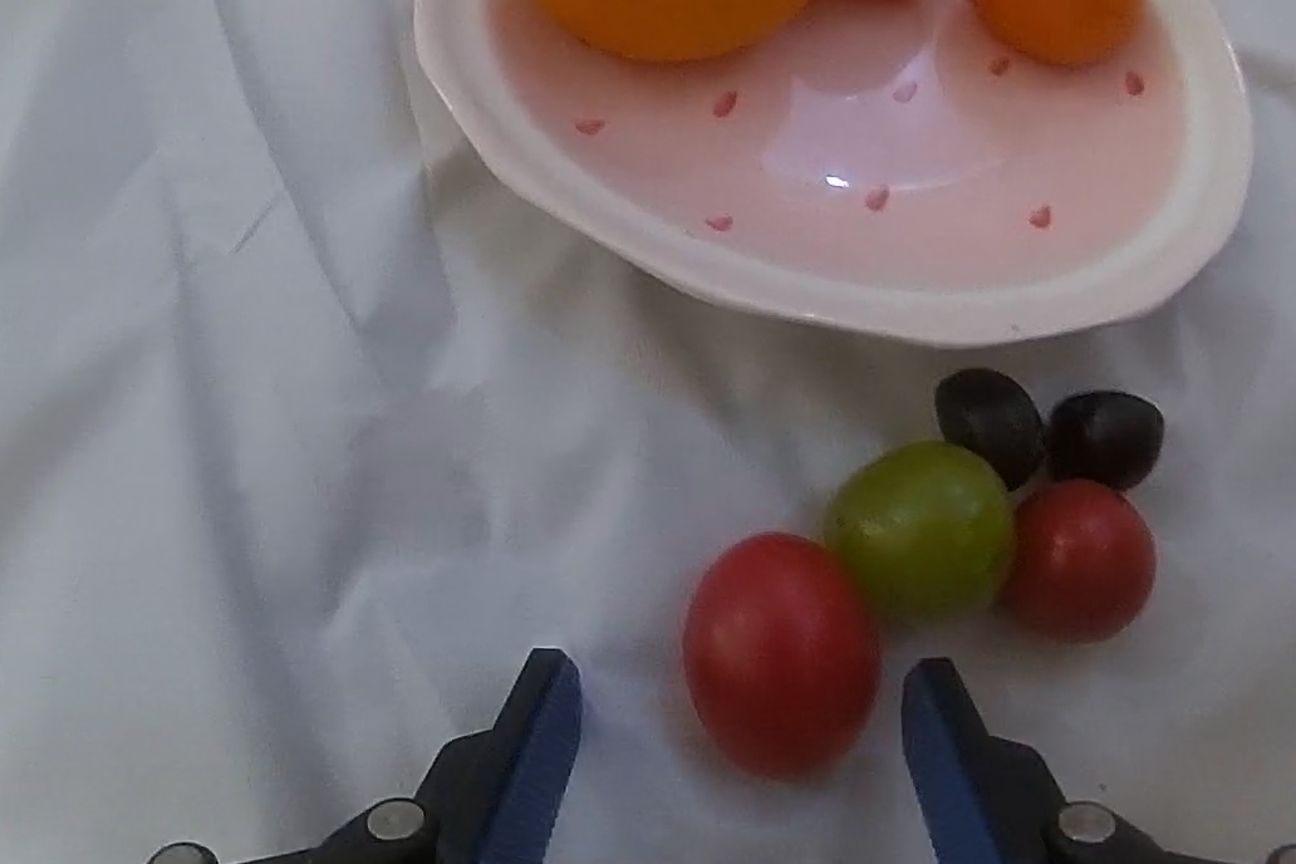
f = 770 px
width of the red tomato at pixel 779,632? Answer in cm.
3.0 cm
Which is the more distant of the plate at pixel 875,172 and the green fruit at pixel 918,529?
The plate
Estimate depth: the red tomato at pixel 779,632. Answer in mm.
111 mm
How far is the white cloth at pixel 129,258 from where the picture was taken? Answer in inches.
4.5 in
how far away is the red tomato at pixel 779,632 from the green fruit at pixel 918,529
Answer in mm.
28 mm
